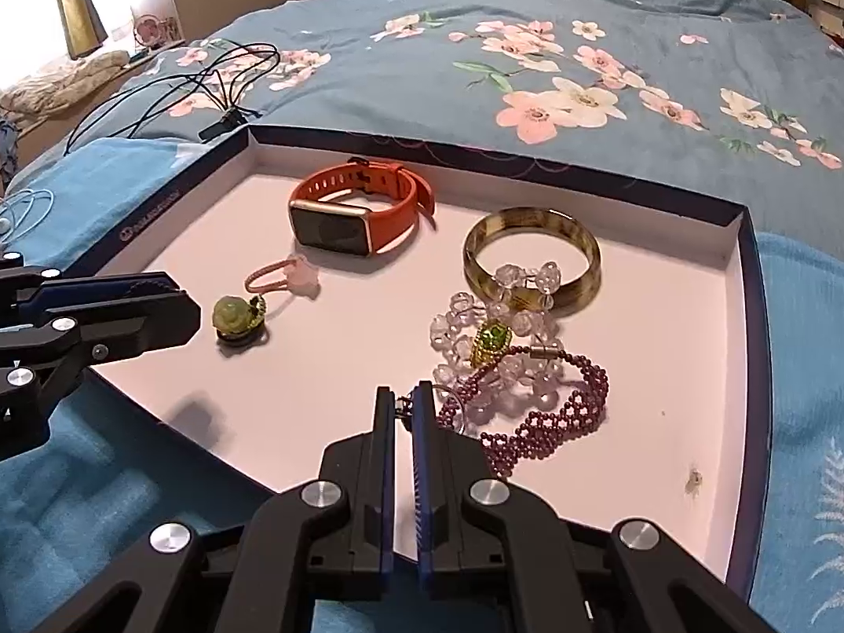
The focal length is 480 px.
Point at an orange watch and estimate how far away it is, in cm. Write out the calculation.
Position in the image: (324, 225)
Endpoints: (294, 232), (425, 181)
Size in the image = √((425 - 294)² + (232 - 181)²) = 141 px
Actual size ≈ 7.0 cm
Distance = focal length · actual size / size in the image = 480 · 7.0 / 141 = 23.8 cm
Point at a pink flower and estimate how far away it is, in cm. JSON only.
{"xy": [529, 112], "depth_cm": 43.8}
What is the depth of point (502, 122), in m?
0.43
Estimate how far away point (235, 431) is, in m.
0.17
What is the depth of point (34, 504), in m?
0.14
